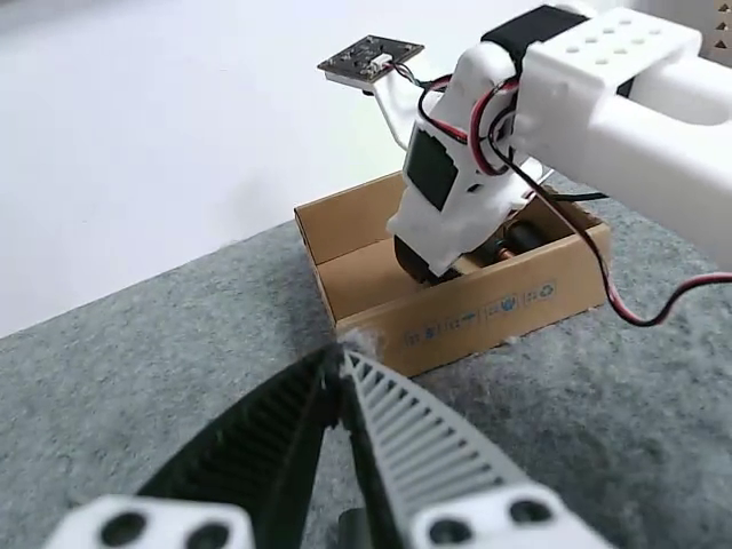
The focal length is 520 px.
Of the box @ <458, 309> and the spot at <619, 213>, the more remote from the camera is the spot at <619, 213>.
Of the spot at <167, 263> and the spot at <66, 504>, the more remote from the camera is the spot at <167, 263>.
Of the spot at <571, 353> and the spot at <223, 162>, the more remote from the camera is the spot at <223, 162>.
